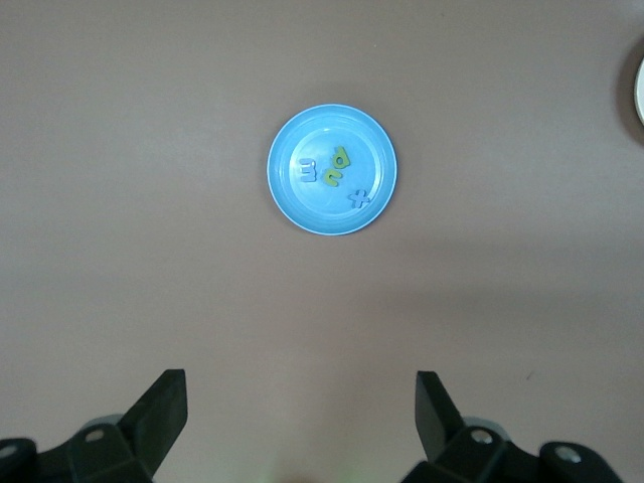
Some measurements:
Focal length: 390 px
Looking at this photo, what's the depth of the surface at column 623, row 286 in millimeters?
Approximately 636 millimeters
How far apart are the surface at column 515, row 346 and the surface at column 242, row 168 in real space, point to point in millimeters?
Approximately 544 millimeters
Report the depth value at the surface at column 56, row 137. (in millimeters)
Approximately 629 millimeters
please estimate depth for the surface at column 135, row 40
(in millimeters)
Approximately 603 millimeters
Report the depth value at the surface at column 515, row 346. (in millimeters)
Approximately 656 millimeters
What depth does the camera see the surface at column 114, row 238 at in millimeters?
Approximately 651 millimeters
